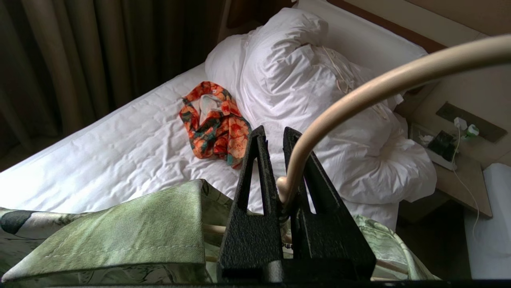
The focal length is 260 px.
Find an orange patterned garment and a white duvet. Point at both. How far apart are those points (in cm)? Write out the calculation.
Orange patterned garment: at (217, 126), depth ≈ 96.0 cm
White duvet: at (126, 157), depth ≈ 89.6 cm
Difference across the image ≈ 32.7 cm
Depth difference = 96.0 − 89.6 = 6.4 cm
Straight-line distance = √(difference across the image² + depth difference²) = √(32.7² + 6.4²) = 33.3 cm
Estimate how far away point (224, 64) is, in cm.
117.3
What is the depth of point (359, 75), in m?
1.128
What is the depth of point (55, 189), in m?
0.756
